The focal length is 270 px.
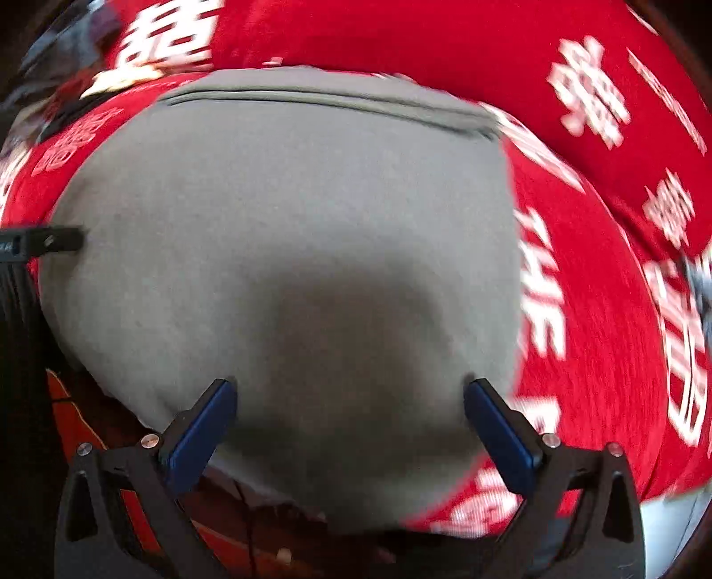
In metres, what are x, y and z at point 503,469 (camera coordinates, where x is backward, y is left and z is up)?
(-0.067, -0.050, -0.054)

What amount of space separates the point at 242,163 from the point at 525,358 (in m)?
0.200

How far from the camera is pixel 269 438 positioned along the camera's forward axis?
0.312 feet

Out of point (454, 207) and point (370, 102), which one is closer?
point (454, 207)

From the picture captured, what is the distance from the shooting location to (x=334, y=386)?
0.337 ft

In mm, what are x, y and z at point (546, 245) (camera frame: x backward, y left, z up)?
(-150, -136, 41)

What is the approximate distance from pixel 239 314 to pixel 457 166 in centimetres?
16.7

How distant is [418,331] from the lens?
113mm

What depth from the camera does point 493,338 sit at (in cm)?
11.4

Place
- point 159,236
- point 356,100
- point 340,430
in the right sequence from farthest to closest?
point 356,100 > point 159,236 > point 340,430

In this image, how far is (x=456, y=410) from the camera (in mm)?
103

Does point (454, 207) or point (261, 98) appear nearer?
point (454, 207)

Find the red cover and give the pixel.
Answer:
[601,312]

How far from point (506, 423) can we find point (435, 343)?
48 millimetres

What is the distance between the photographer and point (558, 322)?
0.408 ft

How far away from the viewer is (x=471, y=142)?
18.4 cm

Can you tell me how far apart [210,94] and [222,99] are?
0.021m

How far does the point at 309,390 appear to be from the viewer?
0.333 feet
